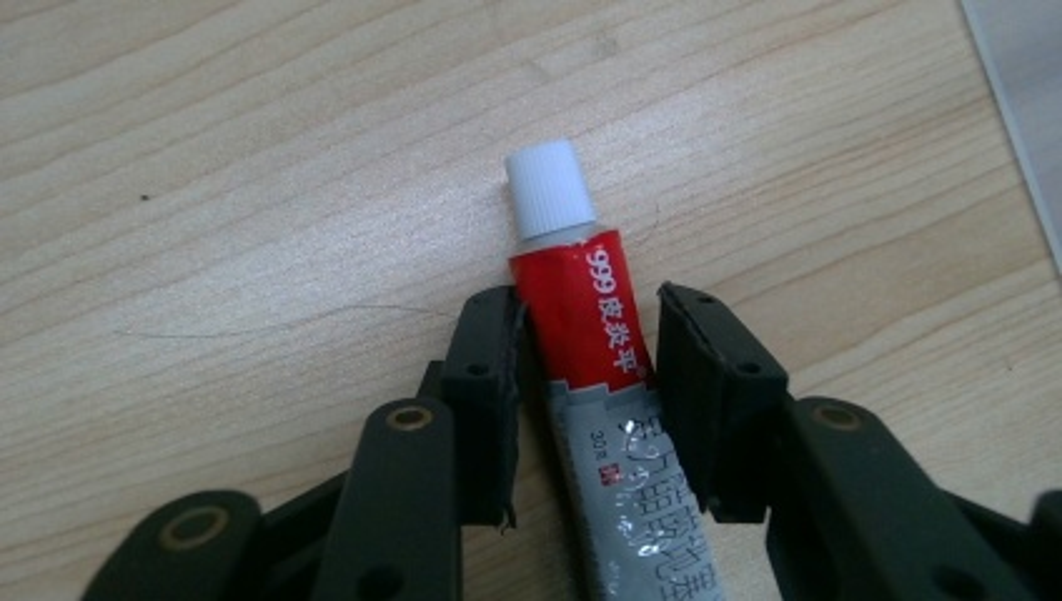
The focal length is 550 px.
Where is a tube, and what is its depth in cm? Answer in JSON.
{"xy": [647, 552], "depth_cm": 9.3}
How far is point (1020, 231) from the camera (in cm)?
12.5
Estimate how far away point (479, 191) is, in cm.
11.4
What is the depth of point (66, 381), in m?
0.106
